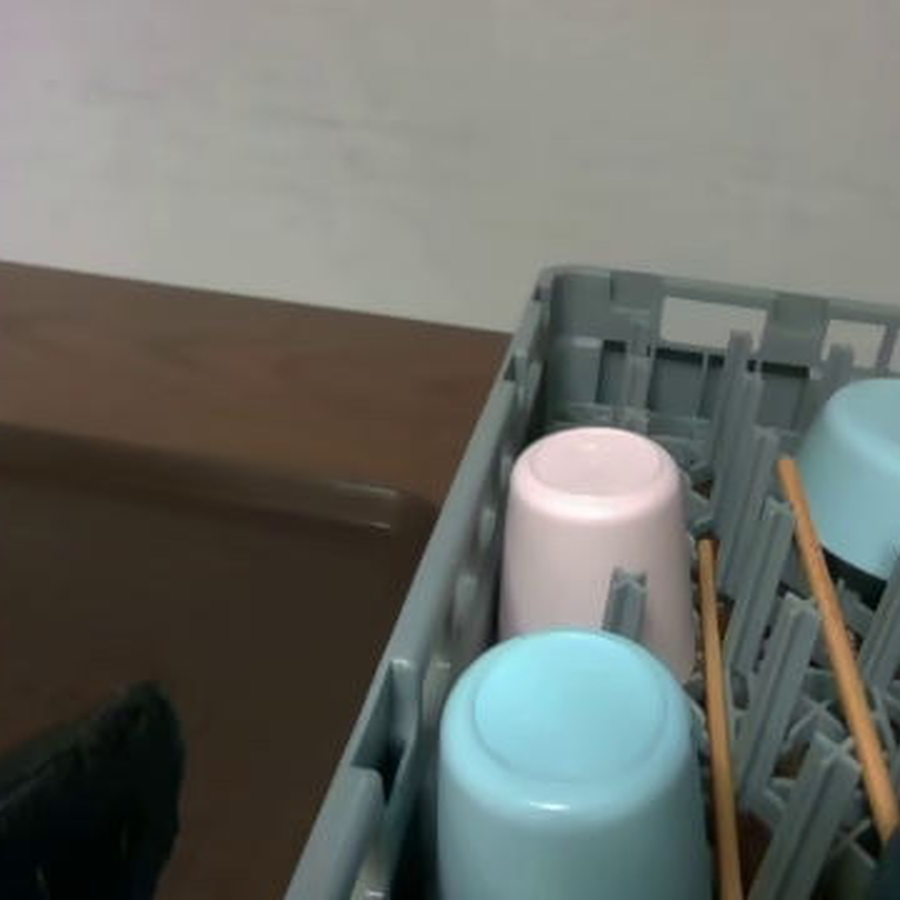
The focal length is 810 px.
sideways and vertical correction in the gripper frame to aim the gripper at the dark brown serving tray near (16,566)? It's 23.7 cm left and 12.0 cm down.
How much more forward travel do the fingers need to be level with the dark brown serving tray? Approx. 22.0 cm.
